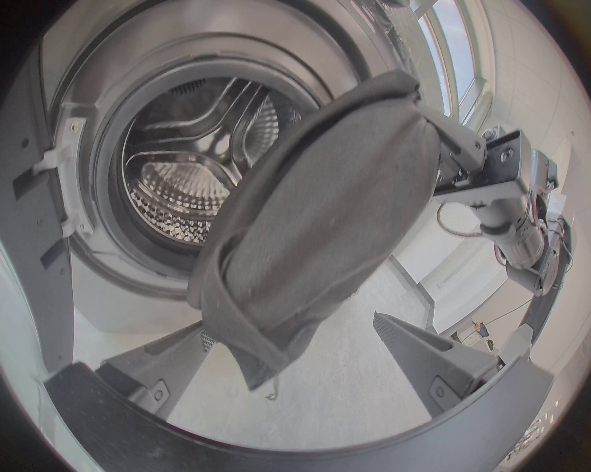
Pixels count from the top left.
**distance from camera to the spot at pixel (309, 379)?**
Around 19.0 inches.

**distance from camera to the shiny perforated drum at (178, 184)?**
Around 15.1 inches.

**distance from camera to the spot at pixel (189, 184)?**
Around 15.8 inches.

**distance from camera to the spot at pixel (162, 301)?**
Around 9.1 inches.

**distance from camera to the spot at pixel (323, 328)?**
Around 27.2 inches.

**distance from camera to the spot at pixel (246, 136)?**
Around 15.1 inches.

